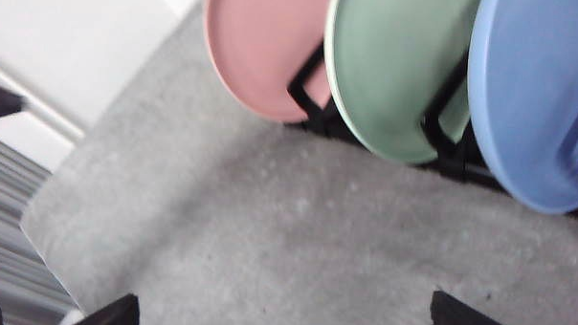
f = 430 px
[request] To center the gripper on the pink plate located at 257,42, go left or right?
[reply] left
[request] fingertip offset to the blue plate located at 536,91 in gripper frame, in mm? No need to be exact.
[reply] right 175 mm; up 36 mm; forward 206 mm
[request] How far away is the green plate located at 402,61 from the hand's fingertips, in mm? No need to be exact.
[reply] around 307 mm
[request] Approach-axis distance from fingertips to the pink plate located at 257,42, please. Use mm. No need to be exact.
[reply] around 406 mm
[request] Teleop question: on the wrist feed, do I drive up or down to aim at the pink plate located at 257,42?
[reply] up
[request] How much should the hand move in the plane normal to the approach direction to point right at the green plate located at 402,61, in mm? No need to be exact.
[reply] right 100 mm; up 51 mm
